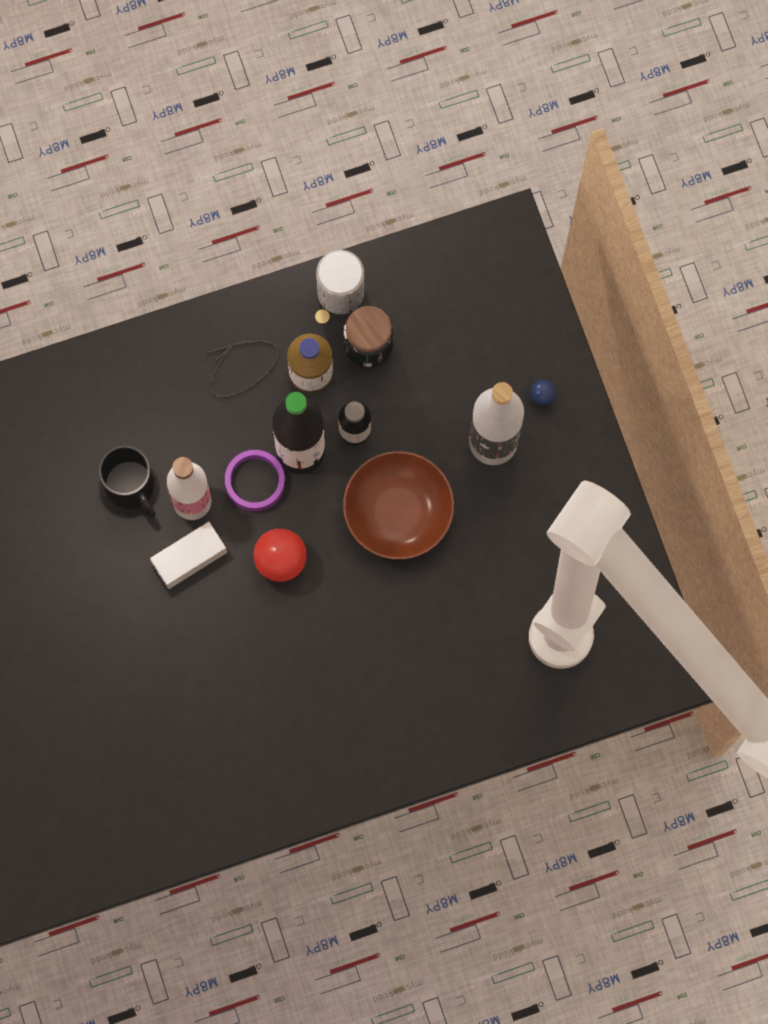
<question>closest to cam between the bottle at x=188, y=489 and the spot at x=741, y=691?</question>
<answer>the spot at x=741, y=691</answer>
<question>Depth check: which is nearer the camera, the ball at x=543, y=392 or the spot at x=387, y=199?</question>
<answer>the ball at x=543, y=392</answer>
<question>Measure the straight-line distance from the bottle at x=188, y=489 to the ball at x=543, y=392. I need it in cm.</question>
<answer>59 cm</answer>
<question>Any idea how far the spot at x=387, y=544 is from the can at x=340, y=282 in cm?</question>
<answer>41 cm</answer>
